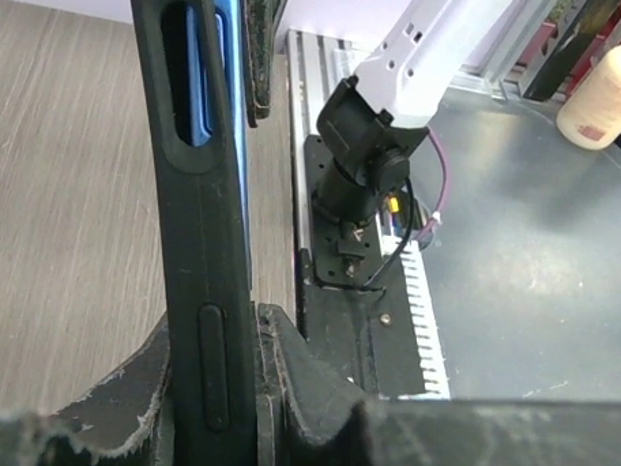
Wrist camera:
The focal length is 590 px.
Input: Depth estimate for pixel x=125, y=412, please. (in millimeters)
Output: ~76 millimeters
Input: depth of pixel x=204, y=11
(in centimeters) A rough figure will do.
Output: ~8 centimeters
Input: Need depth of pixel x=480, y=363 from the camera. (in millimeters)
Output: ~560 millimeters
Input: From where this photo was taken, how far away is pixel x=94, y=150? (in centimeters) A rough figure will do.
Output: ~58 centimeters
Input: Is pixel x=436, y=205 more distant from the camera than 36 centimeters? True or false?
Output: True
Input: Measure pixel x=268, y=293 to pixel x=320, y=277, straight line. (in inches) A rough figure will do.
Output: ~2 inches
